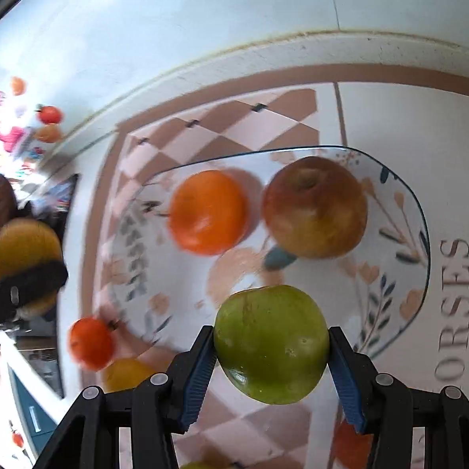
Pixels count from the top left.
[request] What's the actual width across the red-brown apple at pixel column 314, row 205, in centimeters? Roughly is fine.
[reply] 6 cm.
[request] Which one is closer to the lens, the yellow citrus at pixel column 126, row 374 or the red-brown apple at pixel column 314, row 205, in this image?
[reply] The red-brown apple.
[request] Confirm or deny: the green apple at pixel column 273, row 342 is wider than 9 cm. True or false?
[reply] False.
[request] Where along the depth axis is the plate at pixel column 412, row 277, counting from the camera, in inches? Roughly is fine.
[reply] 6 in.
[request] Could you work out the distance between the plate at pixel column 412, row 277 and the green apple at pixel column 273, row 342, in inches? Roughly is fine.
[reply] 4 in.
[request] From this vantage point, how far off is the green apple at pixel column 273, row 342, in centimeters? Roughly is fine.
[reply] 9 cm.
